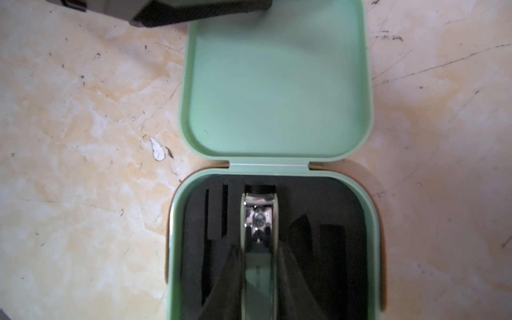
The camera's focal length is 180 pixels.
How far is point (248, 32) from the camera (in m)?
0.116
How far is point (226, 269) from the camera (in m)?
0.078
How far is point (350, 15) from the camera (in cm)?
11.3
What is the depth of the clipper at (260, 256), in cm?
9.0
